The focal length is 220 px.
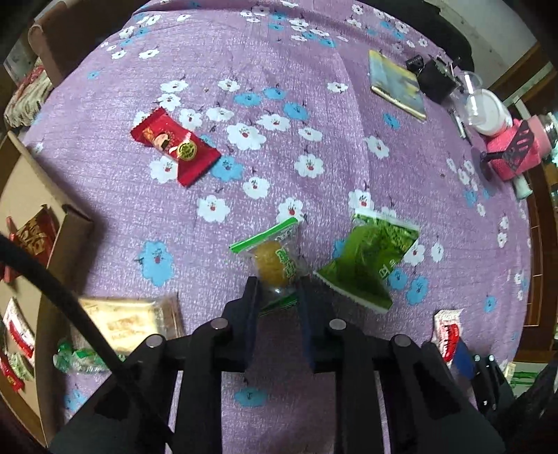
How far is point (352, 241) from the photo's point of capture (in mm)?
114

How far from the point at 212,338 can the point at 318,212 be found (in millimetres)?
101

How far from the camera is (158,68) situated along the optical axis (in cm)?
14.8

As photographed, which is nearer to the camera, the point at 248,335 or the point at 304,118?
the point at 248,335

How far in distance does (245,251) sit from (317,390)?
109 millimetres

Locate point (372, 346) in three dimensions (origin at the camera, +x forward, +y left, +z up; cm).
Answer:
(6.9, -3.7, -4.6)

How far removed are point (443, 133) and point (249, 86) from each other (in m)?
0.24

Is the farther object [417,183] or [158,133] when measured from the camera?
[417,183]

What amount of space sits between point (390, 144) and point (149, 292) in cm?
22.5

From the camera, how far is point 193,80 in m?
0.15

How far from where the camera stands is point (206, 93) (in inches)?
5.84

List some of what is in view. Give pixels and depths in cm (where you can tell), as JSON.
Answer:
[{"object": "open cardboard box", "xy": [75, 223]}, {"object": "pale rectangular biscuit pack", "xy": [128, 322], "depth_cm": 9.7}, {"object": "clear green-edged candy packet", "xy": [275, 258]}, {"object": "small green-wrapped sweet", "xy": [78, 359]}, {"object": "purple flowered cloth", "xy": [314, 195], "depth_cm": 14.1}, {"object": "green foil snack bag", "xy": [369, 262], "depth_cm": 10.8}]

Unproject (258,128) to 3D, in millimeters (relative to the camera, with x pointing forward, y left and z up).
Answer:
(143, 13, 74)

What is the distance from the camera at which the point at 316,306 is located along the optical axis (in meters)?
0.09

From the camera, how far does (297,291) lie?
10.5 centimetres

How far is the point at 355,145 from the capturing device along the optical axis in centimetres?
15.4

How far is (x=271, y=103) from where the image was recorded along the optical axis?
15.6 cm

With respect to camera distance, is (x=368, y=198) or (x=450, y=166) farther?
(x=450, y=166)
